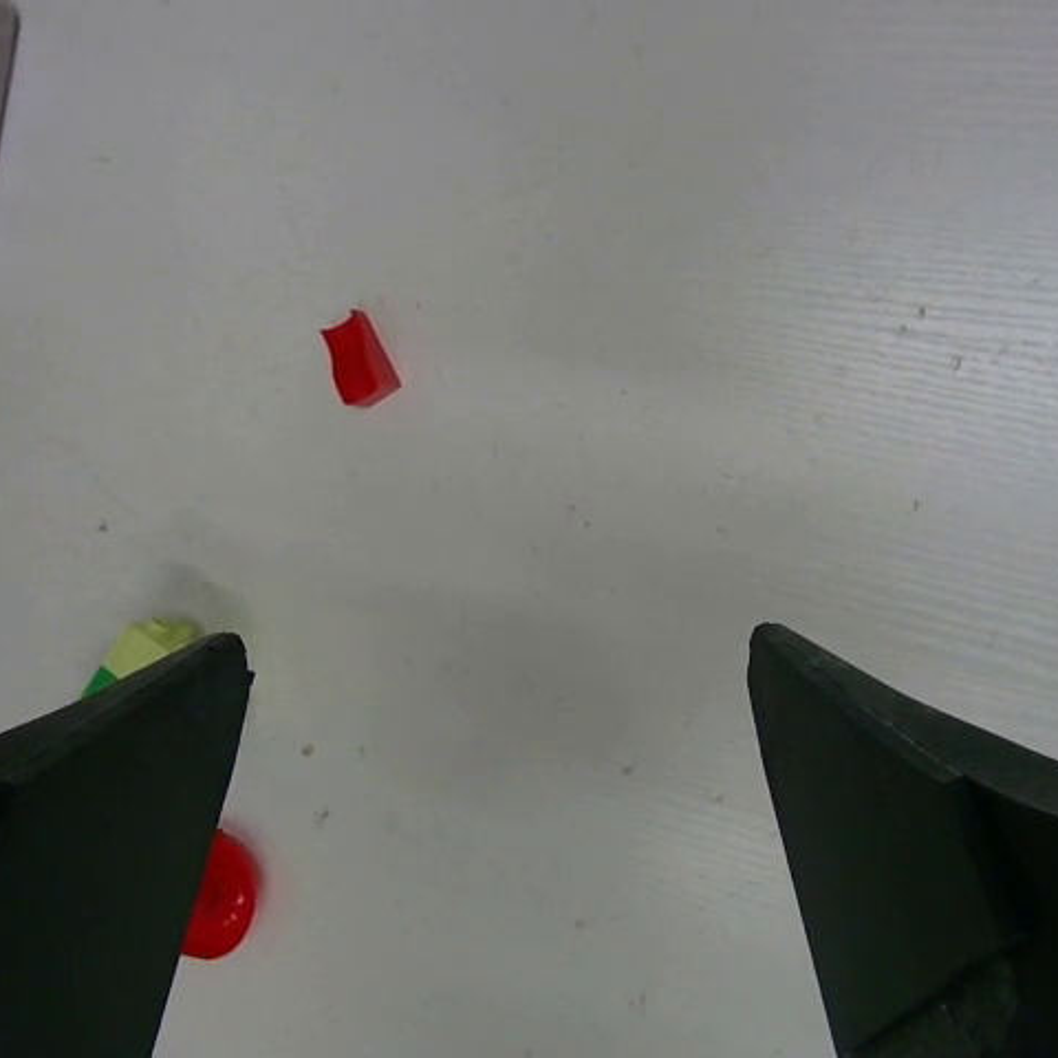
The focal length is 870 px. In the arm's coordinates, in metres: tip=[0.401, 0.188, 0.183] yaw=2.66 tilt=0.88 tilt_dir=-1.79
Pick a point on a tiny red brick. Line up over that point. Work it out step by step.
Tiny red brick: at (358, 360)
Spot straight below the gripper: (652, 574)
Gap right in the image ≈ -0.102 m
Gap up in the image ≈ 0.076 m
Image right, in the arm's axes = (cos(yaw), sin(yaw)) = (cos(2.66), sin(2.66)) = (-0.886, 0.463)
Image up, in the arm's axes = (-sin(yaw), cos(yaw)) = (-0.463, -0.886)
Move = gap right × image right + gap up × image up = -0.102 × (-0.886, 0.463) + 0.076 × (-0.463, -0.886) = (0.055, -0.115) m
Target = tip + move = (0.401, 0.188) + (0.055, -0.115) = (0.456, 0.073) m
Distance to move = √(0.055² + (-0.115)²) = 0.127 m
Lined up already (within 0.02 m)? 0.127 ≥ 0.02, so no
